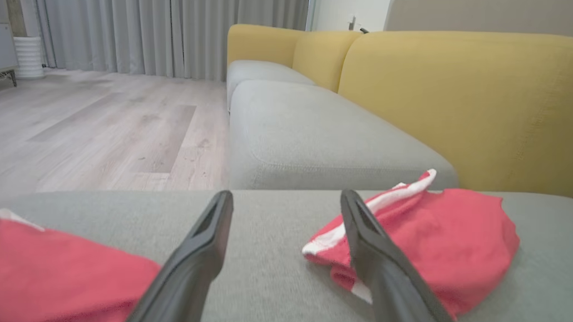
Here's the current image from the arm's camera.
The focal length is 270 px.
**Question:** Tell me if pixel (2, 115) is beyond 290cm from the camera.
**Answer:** No.

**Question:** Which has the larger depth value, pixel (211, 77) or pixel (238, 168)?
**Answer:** Looking at pixel (211, 77) and pixel (238, 168), the one further back is pixel (211, 77).

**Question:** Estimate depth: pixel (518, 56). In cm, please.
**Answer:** The estimated depth of pixel (518, 56) from the camera is 64.6cm.

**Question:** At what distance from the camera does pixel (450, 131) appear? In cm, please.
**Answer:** Pixel (450, 131) is at a depth of 80.3cm.

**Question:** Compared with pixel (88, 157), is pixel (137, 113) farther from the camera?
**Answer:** Yes.

